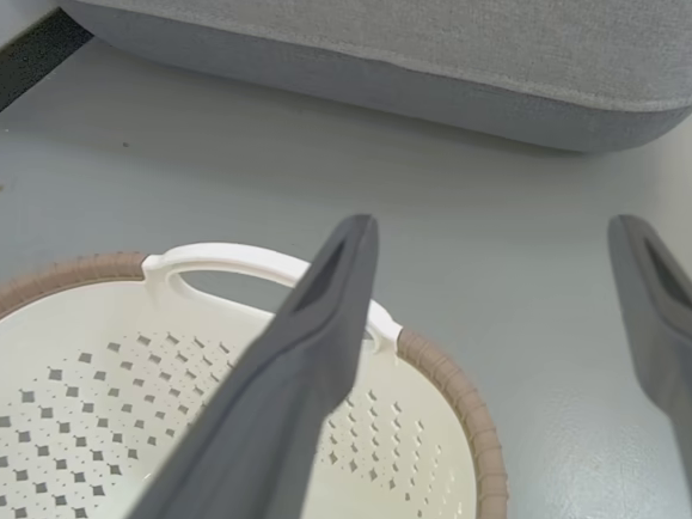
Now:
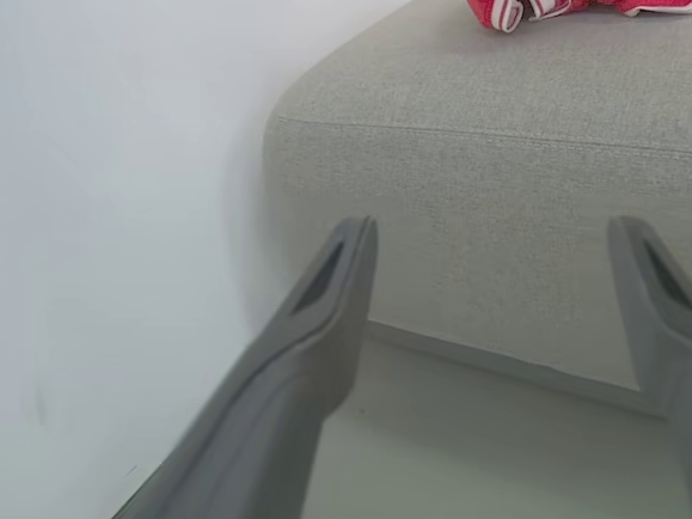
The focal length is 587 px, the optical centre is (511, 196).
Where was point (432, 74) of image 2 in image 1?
out of view
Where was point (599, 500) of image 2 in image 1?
[429, 218]
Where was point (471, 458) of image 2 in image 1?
[273, 185]
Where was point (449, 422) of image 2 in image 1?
[243, 150]
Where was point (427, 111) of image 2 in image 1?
out of view
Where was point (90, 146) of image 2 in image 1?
out of view
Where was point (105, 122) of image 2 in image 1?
out of view
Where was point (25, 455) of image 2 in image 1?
out of view
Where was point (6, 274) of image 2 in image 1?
out of view
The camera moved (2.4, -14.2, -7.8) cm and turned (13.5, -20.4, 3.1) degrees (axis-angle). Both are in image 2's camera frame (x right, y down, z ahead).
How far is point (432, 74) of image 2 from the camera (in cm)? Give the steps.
Same point in image 1: out of view, so can't triangulate
Estimated depth ≈ 48.0 cm
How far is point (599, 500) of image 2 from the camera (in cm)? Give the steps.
Same point in image 1: (429, 218)
Lens distortion: small
With the camera's turn undone = (429, 218) rotated by (-13.5, 20.4, -3.1) degrees = (648, 362)
Parallax in y = 362 − 500 = -138 px
Pixels from centre = 362 − 196 = 166 px
Depth = (focal length × move down − pixels from centre × move ahead) ÷ parallax = (587 × (-14.2) − 166 × (-7.8)) ÷ (-138) = (-8335.4 − (-1294.8)) ÷ (-138) = -7040.6 ÷ (-138) = 51.0 cm
